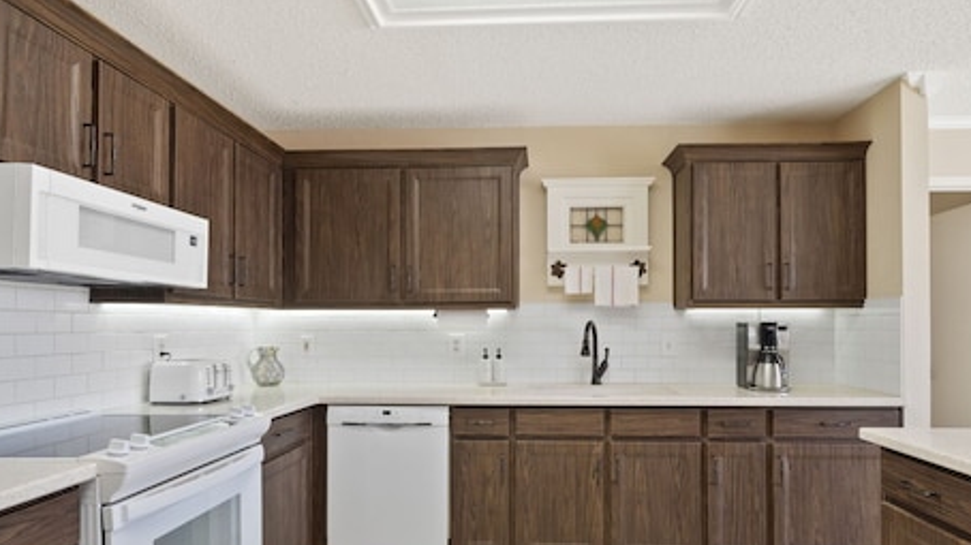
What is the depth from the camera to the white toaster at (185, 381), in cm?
286.9
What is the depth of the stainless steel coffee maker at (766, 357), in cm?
343.9
